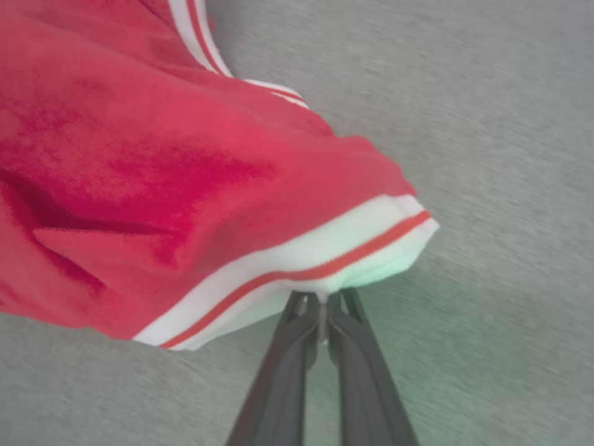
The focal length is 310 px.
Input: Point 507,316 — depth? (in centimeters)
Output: 13cm
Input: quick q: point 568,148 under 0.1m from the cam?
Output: no
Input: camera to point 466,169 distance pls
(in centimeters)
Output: 15cm
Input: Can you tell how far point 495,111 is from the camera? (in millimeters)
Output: 156mm
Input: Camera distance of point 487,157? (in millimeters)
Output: 150mm
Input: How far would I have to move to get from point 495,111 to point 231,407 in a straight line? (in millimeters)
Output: 200mm
